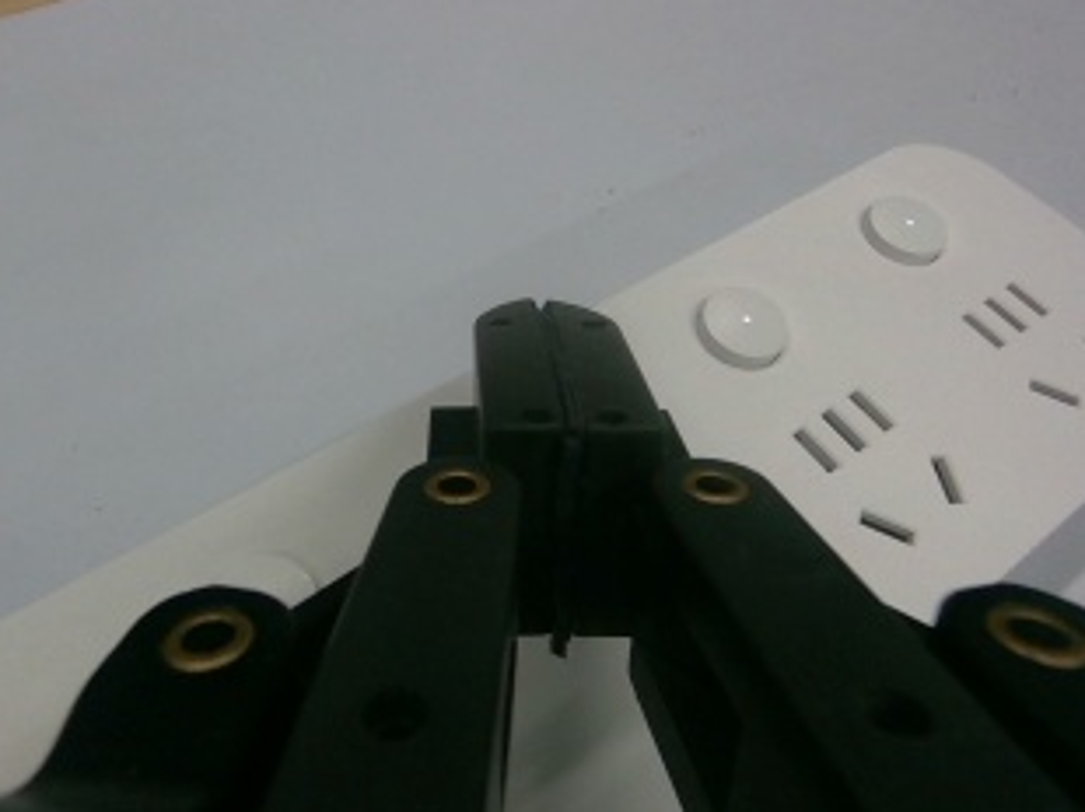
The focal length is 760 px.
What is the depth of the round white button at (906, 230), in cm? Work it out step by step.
Real span ≈ 1.5 cm
Edges: (871, 204), (938, 255)
Span in pixels = √((938 − 871)² + (255 − 204)²) = 84 px
Depth = focal length × real span / span in pixels = 760 × 1.5 / 84 = 13.6 cm
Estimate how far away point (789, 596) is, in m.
0.062
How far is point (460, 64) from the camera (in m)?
0.209
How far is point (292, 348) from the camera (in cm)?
15.5
